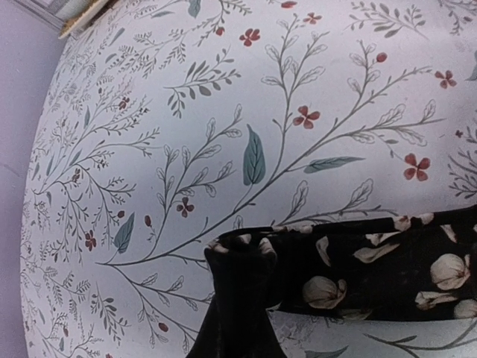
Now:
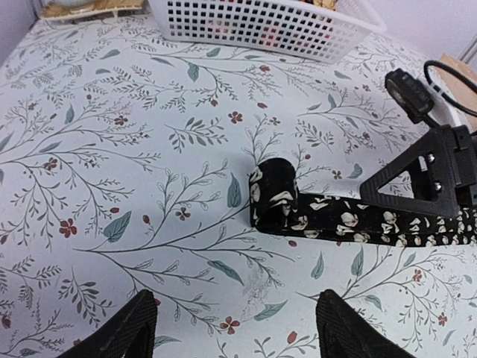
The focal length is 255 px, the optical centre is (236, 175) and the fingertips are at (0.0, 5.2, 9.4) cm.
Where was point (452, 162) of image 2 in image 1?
out of view
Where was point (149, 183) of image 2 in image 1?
[149, 171]
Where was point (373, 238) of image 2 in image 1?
out of view
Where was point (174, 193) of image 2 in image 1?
[174, 179]
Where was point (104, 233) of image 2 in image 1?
[115, 243]
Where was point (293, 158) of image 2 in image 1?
[354, 67]
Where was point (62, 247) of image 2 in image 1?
[89, 261]
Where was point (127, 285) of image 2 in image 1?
[137, 304]
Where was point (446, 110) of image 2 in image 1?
out of view
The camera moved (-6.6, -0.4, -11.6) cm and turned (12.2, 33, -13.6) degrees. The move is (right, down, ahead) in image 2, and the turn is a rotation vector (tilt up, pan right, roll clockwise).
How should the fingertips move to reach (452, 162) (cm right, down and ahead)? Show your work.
Same point in image 1: out of view, so can't triangulate
Depth ≈ 13.5 cm
Right of the camera ≈ 15.3 cm
Down from the camera ≈ -0.9 cm
Offset = (right, down, depth) - fingertips = (15.3, -0.9, 13.5) - (0.0, 5.2, 9.4) = (15.3, -6.1, 4.1) cm
Between the fingers? no
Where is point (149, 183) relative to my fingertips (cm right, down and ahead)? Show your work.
Same point in image 1: (149, 171)
Lens distortion: small
Corrected for the turn = (149, 171) rotated by (-12.2, -33, 13.6) degrees = (-92, 184)
Disparity in x = -92 - 149 = -241 px
Pixels from centre = -92 - 236 = -328 px
Depth = (focal length * move right - pixels from centre * move ahead) / disparity = (255 * (-6.6) - (-328) * (-11.6)) / (-241) = (-1683 - 3804.8) / (-241) = -5487.8 / (-241) = 22.8 cm
Right of the camera ≈ -8.1 cm
Down from the camera ≈ 0.7 cm
Offset = (right, down, depth) - fingertips = (-8.1, 0.7, 22.8) - (0.0, 5.2, 9.4) = (-8.1, -4.5, 13.4) cm
Between the fingers? no
